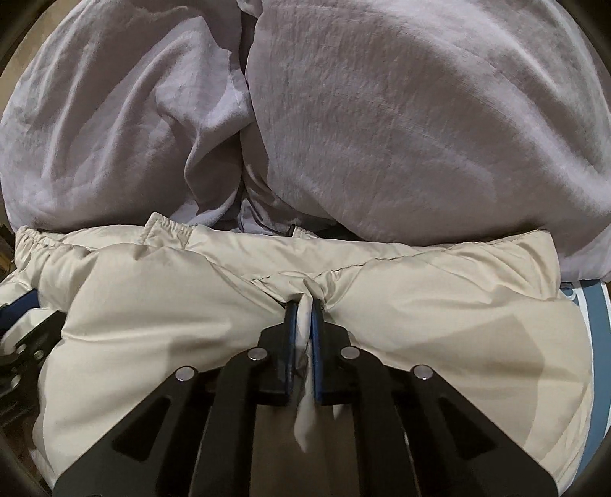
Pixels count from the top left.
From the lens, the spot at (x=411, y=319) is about 3.8 inches away.
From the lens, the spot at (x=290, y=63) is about 3.4 inches away.
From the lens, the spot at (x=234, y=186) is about 7.1 inches away.
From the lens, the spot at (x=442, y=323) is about 3.6 inches away.
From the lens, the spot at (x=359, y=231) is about 6.1 inches away.
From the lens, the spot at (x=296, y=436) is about 2.9 inches away.
